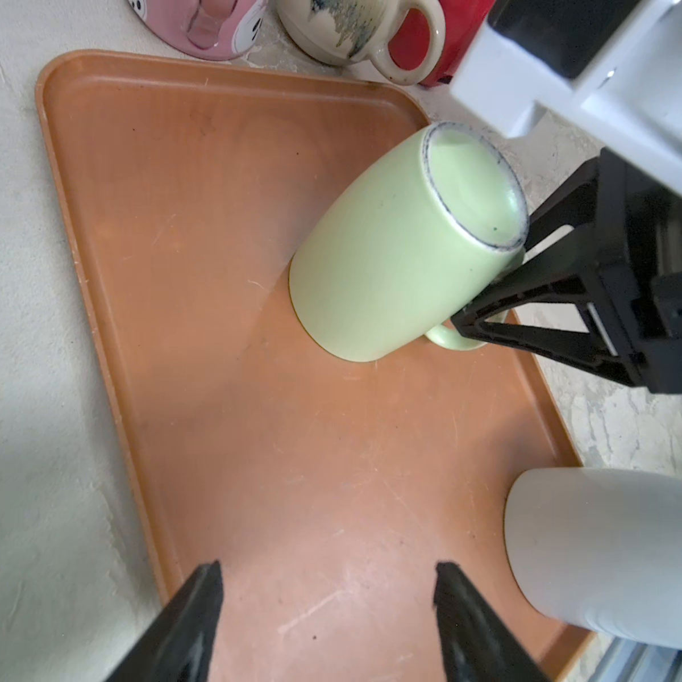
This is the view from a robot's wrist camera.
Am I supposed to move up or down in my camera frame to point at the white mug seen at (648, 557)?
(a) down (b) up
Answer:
a
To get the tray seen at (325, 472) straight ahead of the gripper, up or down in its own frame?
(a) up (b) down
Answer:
b
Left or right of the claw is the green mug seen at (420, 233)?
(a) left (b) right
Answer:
b
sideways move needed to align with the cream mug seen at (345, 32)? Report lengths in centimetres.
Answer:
Right by 1.5 cm
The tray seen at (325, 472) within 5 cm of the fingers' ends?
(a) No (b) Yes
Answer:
a
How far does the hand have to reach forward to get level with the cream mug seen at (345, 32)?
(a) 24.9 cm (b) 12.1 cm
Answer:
a
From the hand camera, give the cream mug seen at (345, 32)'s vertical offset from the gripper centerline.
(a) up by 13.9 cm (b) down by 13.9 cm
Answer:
a
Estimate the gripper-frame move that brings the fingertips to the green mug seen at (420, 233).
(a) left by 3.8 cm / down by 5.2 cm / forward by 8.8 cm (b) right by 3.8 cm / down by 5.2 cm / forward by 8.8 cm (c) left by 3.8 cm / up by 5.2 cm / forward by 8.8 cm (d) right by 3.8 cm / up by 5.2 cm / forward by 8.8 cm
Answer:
d
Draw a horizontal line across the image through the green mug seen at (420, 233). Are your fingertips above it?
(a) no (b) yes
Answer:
a
